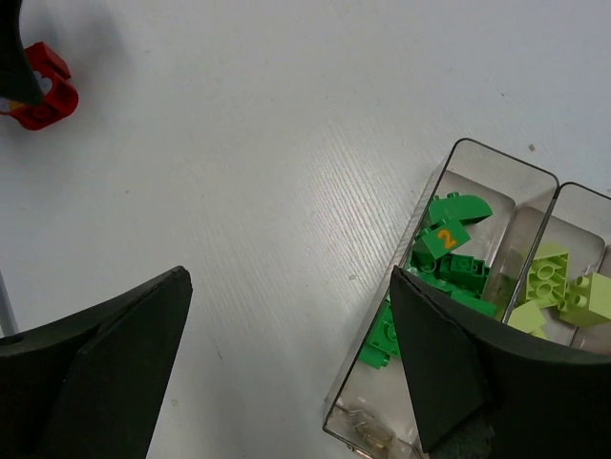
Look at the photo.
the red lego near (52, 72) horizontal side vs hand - left
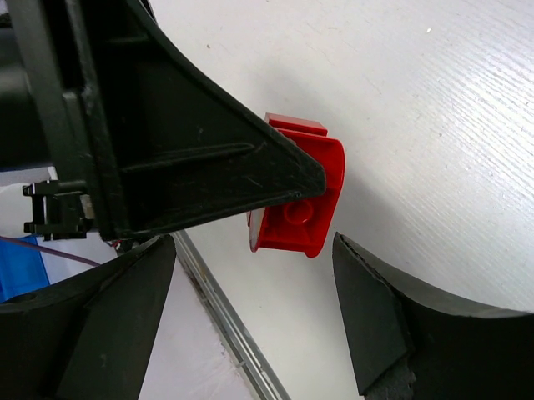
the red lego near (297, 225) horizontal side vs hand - right
